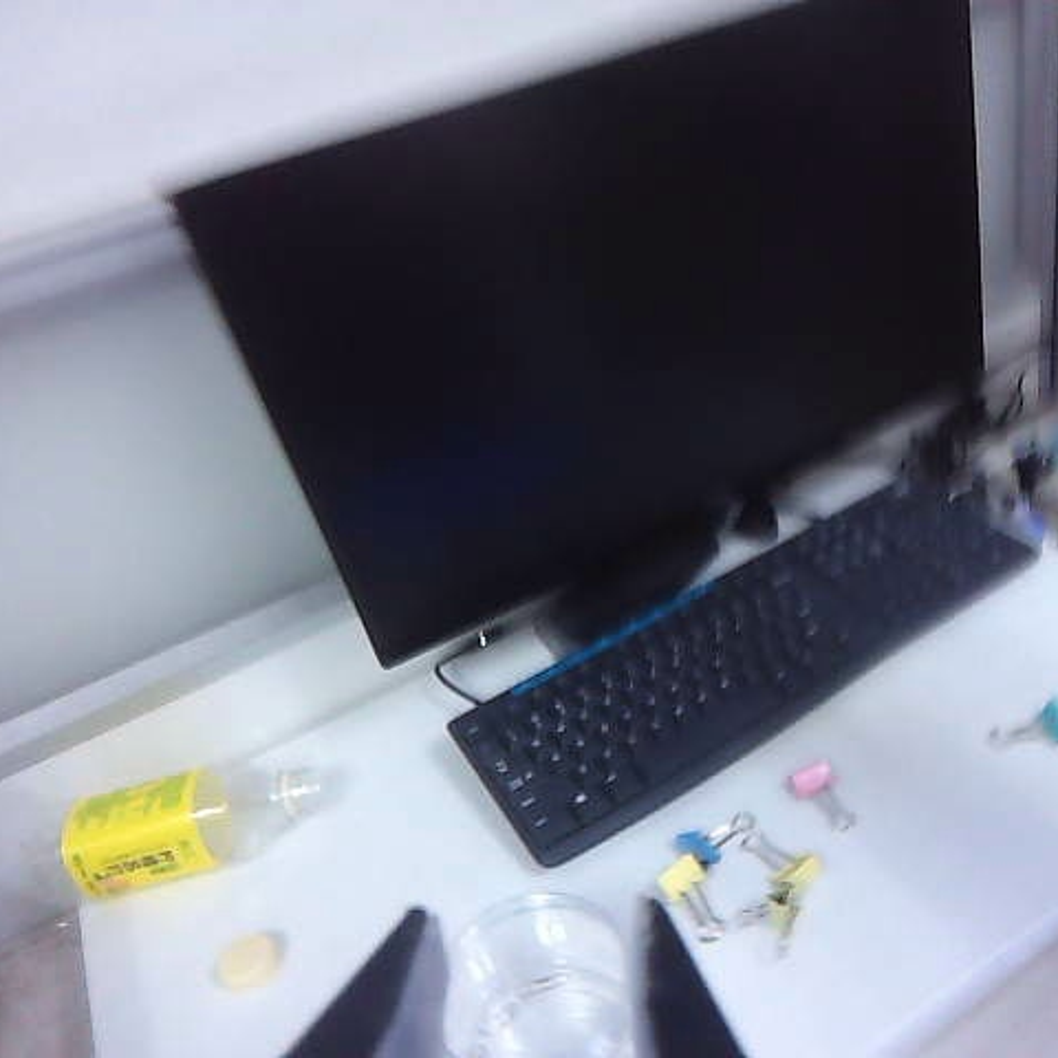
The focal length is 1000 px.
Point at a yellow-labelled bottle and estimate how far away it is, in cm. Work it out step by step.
Pixel: (170, 827)
Edge pixels: (177, 773), (203, 869)
Apparent span = sqrt((203 - 177)^2 + (869 - 773)^2) = 99 px
Real span ≈ 6.4 cm
Distance from the camera = focal length * real span / apparent span = 1000 * 6.4 / 99 = 64.6 cm
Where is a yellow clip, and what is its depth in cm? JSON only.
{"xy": [686, 871], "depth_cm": 58.1}
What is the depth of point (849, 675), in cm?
68.7
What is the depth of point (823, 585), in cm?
74.5
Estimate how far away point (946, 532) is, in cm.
77.3
